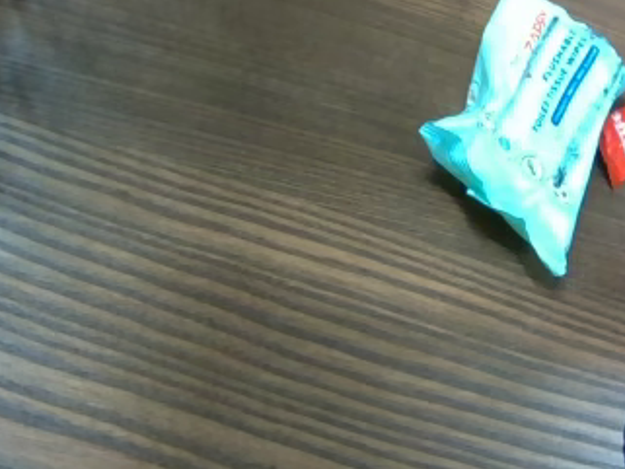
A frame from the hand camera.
Camera-to-point at (439, 285) range? Tell me briefly.
The point at (439, 285) sits about 261 mm away.

distance camera the point at (347, 318)
Tell me briefly.
About 246 mm from the camera.

Between the point at (111, 355) and the point at (561, 407), what's closest to the camera? Tell me briefly.
It looks like the point at (111, 355) is nearer.

I'd like the distance from the camera to the point at (197, 108). Tell me briefly.
It's roughly 261 mm from the lens.

depth from camera for the point at (511, 109)
Tell me briefly.
Looks like 262 mm.

Are the camera and the point at (145, 216) less than 460 mm apart? Yes or no?
yes

